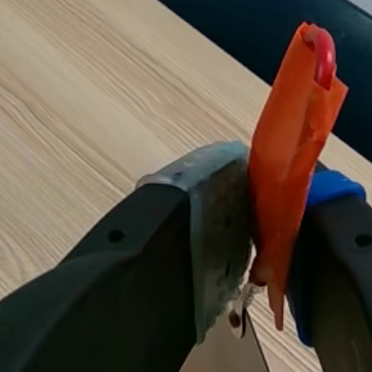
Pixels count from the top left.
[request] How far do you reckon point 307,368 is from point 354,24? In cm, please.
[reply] ~37.4 centimeters
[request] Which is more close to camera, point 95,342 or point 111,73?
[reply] point 95,342
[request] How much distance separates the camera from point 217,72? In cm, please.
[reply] ~63.9 centimeters
